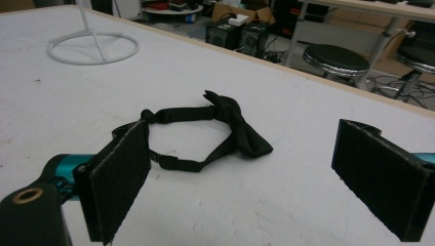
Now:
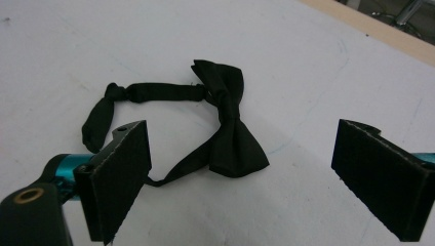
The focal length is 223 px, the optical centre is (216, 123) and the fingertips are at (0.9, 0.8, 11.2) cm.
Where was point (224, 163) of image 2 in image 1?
[244, 146]
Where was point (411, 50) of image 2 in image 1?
[337, 86]
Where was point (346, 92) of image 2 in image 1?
[307, 108]
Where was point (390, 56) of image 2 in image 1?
[326, 88]
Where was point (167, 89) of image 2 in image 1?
[187, 112]
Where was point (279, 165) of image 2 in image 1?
[279, 151]
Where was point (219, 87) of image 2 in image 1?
[226, 105]
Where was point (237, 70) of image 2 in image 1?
[232, 99]
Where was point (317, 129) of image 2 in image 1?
[297, 129]
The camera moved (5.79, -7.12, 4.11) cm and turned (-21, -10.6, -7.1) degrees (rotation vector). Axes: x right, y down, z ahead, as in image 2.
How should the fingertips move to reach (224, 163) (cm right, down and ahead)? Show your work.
In image 1: (244, 146)
Lens distortion: small
Corrected for the turn = (244, 146) rotated by (21, 10.6, 7.1) degrees = (291, 68)
Parallax in y = 68 - 163 = -95 px
Pixels from centre = 68 - 123 = -55 px
Depth = (focal length * move down - pixels from centre * move ahead) / parallax = (223 * (-7.12) - (-55) * 4.11) / (-95) = (-1587.76 - (-226.05)) / (-95) = -1361.71 / (-95) = 14.3 cm
Right of the camera = (x - centre x) * depth / focal length = (224 - 216) * 14.3 / 223 = 0.5 cm
Down from the camera = (y - centre y) * depth / focal length = (163 - 123) * 14.3 / 223 = 2.6 cm
From the fingertips = (right, down, depth) - fingertips = (0.5, 2.6, 14.3) - (0.9, 0.8, 11.2) = (-0.4, 1.8, 3.1) cm
Between the fingers? no
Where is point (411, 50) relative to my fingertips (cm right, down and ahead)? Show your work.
In image 1: (337, 86)
Lens distortion: small
Corrected for the turn = (337, 86) rotated by (21, 10.6, 7.1) degrees = (432, 3)
Parallax in y = 3 - 50 = -47 px
Pixels from centre = 3 - 123 = -120 px
Depth = (focal length * move down - pixels from centre * move ahead) / parallax = (223 * (-7.12) - (-120) * 4.11) / (-47) = (-1587.76 - (-493.2)) / (-47) = -1094.56 / (-47) = 23.3 cm
Right of the camera ≈ 20.6 cm
Down from the camera ≈ -7.7 cm
From the fingertips = (right, down, depth) - fingertips = (20.6, -7.7, 23.3) - (0.9, 0.8, 11.2) = (19.7, -8.5, 12.1) cm
Between the fingers? no
